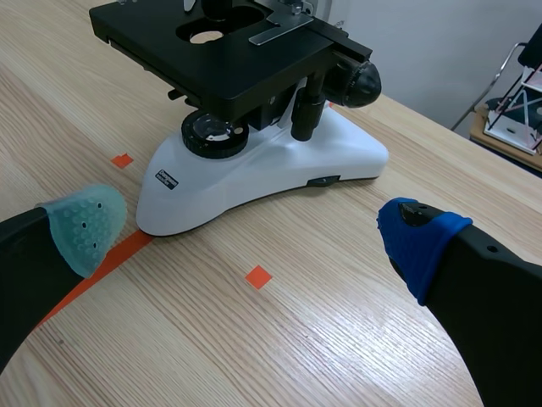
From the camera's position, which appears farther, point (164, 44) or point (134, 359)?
point (134, 359)

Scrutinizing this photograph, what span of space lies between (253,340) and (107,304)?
133mm

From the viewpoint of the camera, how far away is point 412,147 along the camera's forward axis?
0.486 meters

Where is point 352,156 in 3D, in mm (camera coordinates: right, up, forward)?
(89, 53, 386)

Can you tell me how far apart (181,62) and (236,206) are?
0.192 meters

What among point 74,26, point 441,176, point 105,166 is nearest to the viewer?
point 105,166

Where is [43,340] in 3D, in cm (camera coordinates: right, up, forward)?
(-18.9, -11.3, 26.6)

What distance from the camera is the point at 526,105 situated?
0.966 meters

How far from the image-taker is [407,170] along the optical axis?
454mm

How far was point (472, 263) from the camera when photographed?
0.257ft

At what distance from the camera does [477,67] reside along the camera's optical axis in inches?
47.85

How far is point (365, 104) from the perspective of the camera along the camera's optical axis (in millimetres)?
334

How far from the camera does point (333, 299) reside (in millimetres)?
325

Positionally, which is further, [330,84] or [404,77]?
[404,77]

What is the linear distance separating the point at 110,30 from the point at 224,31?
0.081 meters

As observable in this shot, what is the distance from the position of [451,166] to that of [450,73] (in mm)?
1010

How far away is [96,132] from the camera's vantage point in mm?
412

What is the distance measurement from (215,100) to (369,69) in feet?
0.618

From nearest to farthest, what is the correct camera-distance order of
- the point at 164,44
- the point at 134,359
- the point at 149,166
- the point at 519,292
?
1. the point at 519,292
2. the point at 164,44
3. the point at 134,359
4. the point at 149,166

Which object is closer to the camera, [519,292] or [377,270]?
[519,292]

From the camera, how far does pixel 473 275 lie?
7.8 cm

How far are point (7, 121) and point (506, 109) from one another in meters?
1.174

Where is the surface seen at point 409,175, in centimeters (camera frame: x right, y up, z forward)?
(18.0, 3.5, 44.7)
